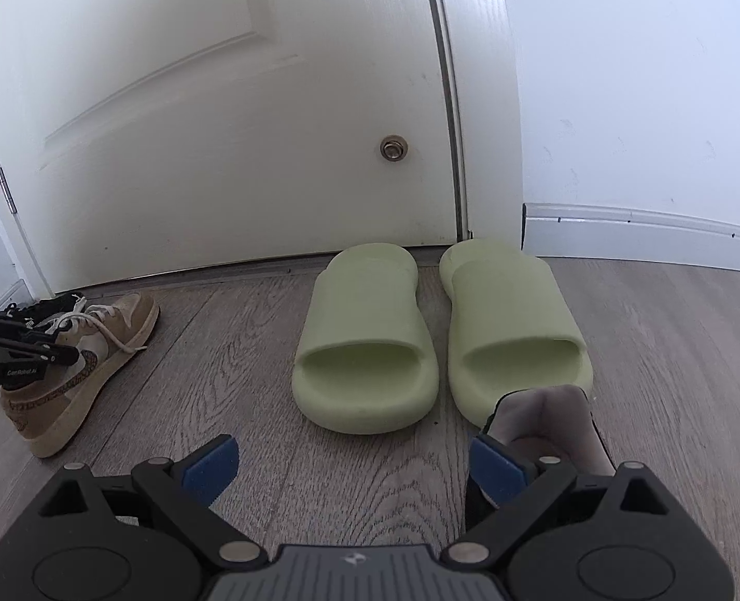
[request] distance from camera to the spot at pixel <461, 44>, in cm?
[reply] approx. 32.6 cm
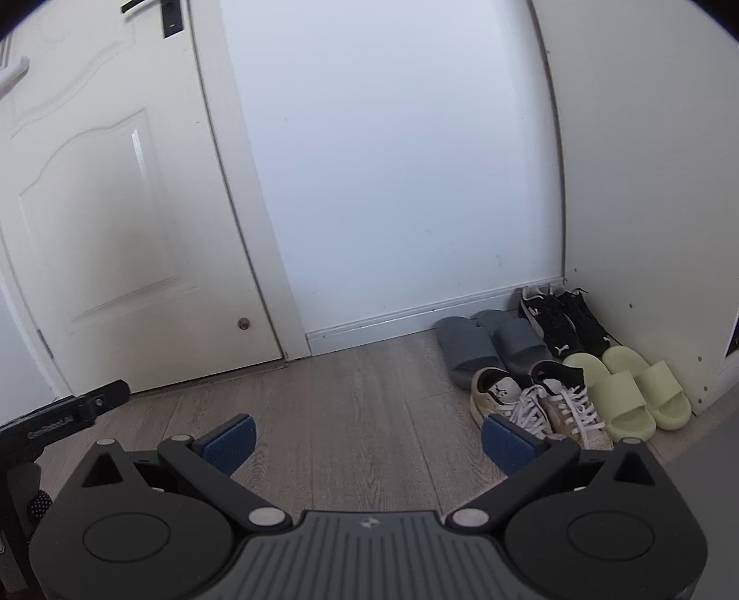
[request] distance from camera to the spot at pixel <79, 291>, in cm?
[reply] approx. 70.6 cm
